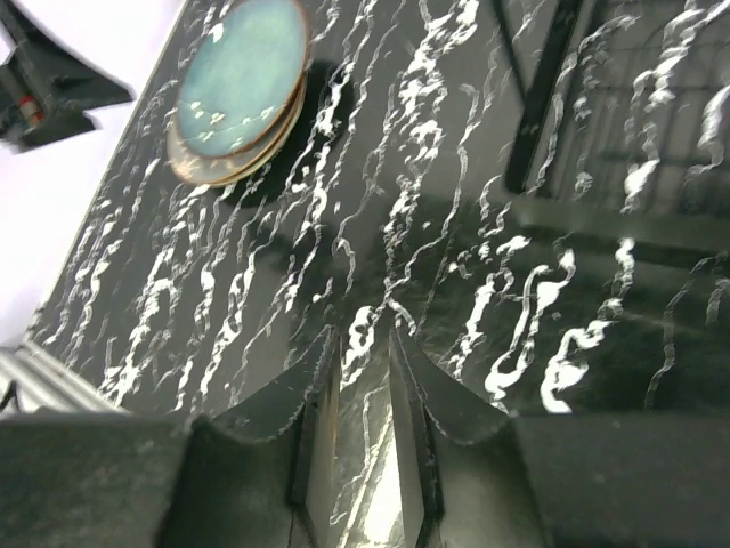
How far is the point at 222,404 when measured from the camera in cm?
45.1

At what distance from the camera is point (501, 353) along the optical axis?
340 millimetres

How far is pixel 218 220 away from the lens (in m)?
0.54

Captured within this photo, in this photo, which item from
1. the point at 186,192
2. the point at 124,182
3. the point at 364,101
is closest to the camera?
the point at 364,101

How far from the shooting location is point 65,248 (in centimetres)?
68.4

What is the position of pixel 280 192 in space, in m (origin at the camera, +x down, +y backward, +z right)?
(-0.097, -0.501, -0.100)

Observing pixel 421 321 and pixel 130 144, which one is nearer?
pixel 421 321

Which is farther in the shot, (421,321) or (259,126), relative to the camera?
(259,126)

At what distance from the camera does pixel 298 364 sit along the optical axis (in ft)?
0.35

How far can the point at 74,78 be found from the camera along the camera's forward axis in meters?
0.37

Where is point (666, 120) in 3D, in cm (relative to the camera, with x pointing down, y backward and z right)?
(-12.0, -33.3, 22.4)

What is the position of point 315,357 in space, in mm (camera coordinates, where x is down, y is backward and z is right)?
(20, -114, -14)

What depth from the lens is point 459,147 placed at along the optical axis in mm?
410

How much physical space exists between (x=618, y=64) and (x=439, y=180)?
17.1 cm

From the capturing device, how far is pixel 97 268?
2.053 feet

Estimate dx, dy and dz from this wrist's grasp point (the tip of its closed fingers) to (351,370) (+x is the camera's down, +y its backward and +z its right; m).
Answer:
(0.061, -0.246, -0.014)

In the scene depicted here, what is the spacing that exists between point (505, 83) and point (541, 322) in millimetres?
224

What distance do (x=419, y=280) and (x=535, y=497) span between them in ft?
1.16

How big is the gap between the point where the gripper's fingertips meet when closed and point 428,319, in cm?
23.3

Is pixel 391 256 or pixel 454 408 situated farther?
pixel 391 256

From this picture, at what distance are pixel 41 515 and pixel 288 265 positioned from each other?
0.44 m

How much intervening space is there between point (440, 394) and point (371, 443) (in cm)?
30.1

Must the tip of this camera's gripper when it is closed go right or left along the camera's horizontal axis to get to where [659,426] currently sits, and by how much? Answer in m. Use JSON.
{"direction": "right", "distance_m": 0.024}

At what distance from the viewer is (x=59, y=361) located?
1.982 ft

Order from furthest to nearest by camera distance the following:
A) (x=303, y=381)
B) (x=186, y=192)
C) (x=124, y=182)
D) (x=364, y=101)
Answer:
1. (x=124, y=182)
2. (x=186, y=192)
3. (x=364, y=101)
4. (x=303, y=381)

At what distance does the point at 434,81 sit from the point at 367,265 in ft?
0.65

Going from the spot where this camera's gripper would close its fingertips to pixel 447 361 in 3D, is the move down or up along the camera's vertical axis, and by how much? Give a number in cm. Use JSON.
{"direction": "down", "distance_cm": 4.7}
